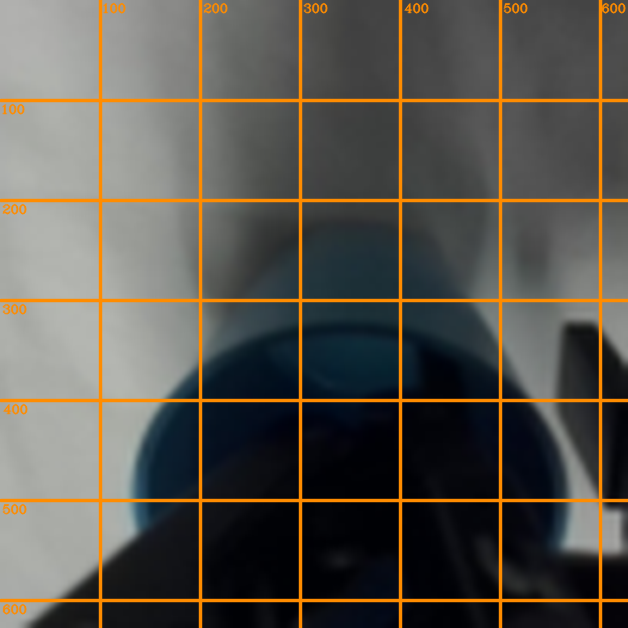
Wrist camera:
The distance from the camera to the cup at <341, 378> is 20 cm.
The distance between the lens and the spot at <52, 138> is 20 cm.
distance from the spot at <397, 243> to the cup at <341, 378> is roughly 4 cm
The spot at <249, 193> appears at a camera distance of 20 cm.
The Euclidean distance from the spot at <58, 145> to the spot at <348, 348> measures 9 cm.
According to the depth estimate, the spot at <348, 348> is 20 cm from the camera.
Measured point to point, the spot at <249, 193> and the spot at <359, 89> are 4 cm apart.
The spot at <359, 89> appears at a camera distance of 18 cm.
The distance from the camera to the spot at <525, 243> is 19 cm.
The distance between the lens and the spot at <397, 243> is 18 cm.
